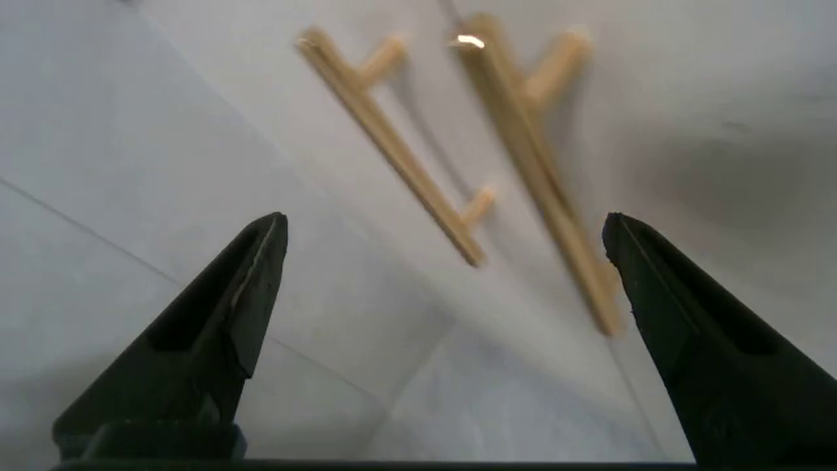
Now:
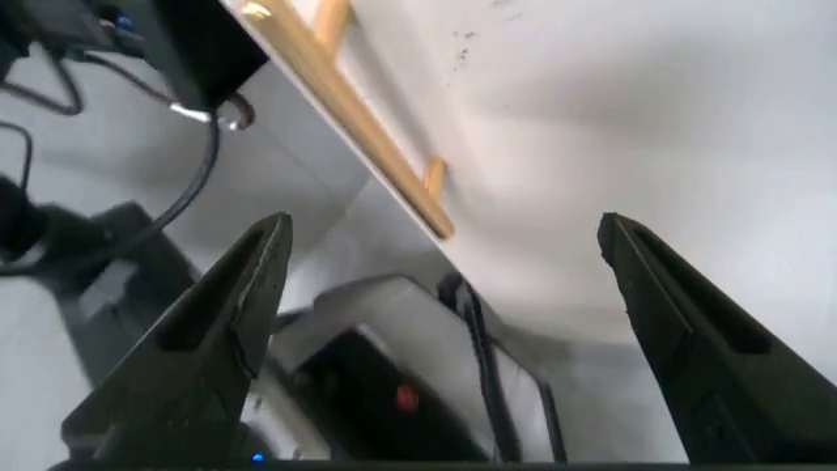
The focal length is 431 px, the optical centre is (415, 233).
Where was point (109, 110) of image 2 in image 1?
hidden
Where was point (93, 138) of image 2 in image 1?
hidden
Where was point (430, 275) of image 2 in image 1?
out of view
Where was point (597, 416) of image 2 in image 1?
out of view
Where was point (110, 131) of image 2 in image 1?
hidden
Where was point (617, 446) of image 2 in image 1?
out of view
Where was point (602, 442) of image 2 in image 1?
out of view
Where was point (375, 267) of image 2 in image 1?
out of view
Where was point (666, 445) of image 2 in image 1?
out of view
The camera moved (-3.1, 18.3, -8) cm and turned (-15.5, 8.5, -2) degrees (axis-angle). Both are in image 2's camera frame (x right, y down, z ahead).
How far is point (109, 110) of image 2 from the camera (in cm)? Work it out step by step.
Match in image 1: hidden, so can't triangulate
Depth by eye ≈ 57.5 cm
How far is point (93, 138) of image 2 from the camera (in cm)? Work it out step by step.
Match in image 1: hidden, so can't triangulate
Depth by eye ≈ 58.3 cm
